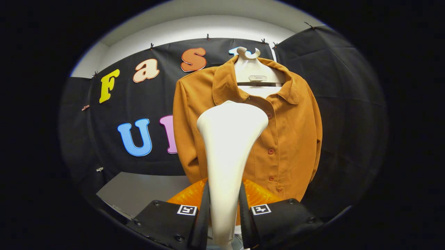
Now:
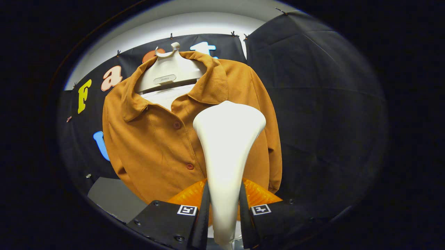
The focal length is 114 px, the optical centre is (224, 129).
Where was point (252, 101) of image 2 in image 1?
[309, 107]
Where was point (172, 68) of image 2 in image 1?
[257, 70]
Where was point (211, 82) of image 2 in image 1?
[291, 88]
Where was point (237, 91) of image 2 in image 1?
[302, 97]
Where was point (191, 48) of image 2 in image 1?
[230, 51]
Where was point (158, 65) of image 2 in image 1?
[243, 64]
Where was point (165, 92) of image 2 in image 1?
[257, 88]
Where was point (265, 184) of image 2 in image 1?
[311, 171]
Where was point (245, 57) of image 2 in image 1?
hidden
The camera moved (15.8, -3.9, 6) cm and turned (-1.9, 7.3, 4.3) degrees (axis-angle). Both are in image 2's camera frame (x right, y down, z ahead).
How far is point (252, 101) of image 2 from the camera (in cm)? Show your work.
In image 1: (309, 107)
Lens distortion: too large to triangulate
Depth ~ 23.7 cm
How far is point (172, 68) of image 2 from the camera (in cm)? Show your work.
In image 1: (257, 70)
Lens distortion: too large to triangulate
Depth ~ 20.4 cm
